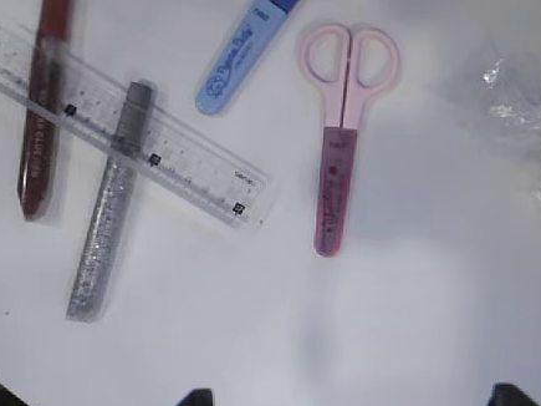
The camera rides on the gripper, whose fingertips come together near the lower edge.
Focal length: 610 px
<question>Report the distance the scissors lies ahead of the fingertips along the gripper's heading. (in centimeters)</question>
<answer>around 24 centimeters</answer>
